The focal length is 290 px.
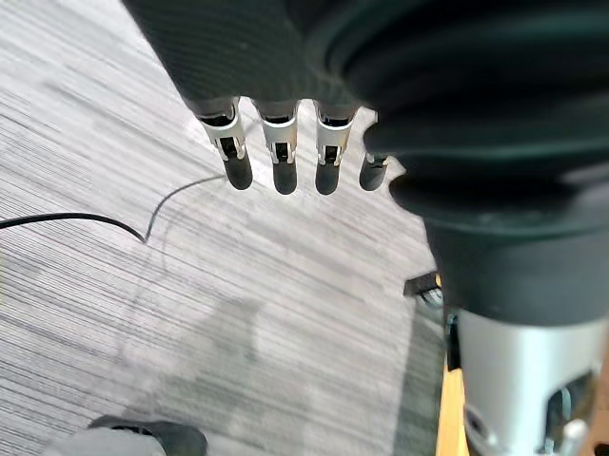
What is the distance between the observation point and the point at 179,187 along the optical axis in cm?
63.8

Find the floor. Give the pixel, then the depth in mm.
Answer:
(143,313), 527 mm

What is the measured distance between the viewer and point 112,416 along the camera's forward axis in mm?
461

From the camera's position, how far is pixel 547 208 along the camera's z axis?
0.042 metres

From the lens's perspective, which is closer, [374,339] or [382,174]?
[382,174]

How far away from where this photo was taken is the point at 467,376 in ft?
0.209

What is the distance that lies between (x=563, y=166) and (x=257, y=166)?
74.1 cm

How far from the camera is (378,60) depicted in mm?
52

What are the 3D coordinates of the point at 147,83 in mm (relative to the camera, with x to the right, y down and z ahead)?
(-405, -373, 706)

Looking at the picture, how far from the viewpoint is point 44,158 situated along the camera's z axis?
1.820ft

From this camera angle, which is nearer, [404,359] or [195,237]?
[195,237]

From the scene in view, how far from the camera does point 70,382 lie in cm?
45.6

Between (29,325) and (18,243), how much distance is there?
14.3cm

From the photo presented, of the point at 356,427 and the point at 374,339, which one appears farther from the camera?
the point at 374,339

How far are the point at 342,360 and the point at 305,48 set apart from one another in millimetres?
664

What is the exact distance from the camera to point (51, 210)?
52.8cm

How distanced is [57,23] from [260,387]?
0.946m

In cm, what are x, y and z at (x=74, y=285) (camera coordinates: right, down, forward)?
(-41.5, 8.6, 50.3)
